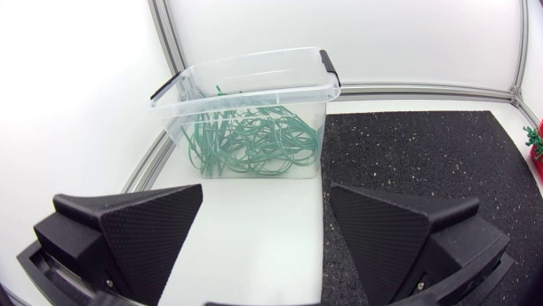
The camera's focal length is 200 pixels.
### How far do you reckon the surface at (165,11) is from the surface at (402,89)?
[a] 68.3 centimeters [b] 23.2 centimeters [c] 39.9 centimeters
a

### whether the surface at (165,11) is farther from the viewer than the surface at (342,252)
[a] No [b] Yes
b

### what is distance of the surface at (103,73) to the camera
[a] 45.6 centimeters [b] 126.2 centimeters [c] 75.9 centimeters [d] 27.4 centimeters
d

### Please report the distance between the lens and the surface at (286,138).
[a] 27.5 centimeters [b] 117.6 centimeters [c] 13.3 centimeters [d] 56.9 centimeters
a

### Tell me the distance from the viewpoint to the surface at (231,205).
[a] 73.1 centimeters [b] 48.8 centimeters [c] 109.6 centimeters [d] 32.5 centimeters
d

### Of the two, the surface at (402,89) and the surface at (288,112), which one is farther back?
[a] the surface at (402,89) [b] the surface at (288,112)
a

